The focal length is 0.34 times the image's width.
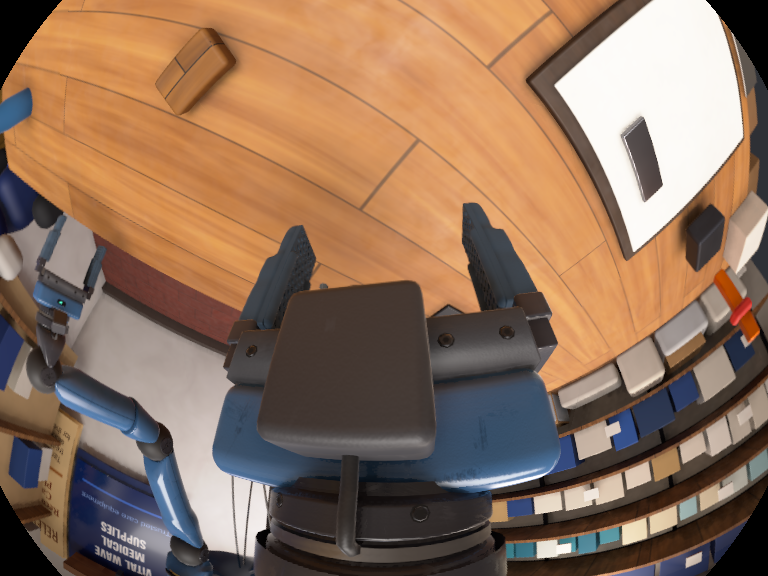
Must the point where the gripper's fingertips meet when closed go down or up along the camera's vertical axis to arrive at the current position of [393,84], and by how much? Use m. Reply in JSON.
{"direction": "up", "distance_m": 0.161}

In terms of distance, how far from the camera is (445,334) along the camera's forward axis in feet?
0.229

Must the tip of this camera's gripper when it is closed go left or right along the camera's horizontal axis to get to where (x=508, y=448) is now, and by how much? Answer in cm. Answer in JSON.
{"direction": "right", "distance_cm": 2.7}

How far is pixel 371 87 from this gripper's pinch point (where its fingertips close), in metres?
0.166

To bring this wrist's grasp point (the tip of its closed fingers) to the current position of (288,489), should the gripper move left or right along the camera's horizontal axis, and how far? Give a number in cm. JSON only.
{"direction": "left", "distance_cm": 2.2}

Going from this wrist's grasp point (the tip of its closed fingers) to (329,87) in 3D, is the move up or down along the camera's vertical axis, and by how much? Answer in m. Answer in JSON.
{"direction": "up", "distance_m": 0.161}

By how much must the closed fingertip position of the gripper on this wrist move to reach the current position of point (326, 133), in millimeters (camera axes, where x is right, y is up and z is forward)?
(-60, 127, 80)

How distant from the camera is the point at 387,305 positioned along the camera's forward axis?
0.052 m

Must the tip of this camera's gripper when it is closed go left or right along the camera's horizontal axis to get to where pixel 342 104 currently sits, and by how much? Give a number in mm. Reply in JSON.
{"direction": "left", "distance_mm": 41}

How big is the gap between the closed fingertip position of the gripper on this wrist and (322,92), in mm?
176

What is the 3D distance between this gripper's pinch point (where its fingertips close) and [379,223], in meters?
0.174

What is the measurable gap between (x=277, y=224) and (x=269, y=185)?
0.058 m

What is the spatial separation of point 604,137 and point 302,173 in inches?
14.24

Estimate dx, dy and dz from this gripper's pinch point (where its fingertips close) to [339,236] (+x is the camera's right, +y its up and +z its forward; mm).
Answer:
(-59, 34, 182)

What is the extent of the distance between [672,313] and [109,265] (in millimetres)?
3482

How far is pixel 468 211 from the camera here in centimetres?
13.2

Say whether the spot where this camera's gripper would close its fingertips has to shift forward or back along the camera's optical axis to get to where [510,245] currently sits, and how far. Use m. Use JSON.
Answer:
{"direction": "back", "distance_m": 0.048}

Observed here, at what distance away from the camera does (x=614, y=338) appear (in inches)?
22.32

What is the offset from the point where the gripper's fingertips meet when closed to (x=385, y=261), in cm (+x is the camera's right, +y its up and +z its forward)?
(0.2, 0.3, 21.4)

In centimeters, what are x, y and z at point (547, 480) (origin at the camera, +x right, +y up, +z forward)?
(187.8, -221.1, 198.9)
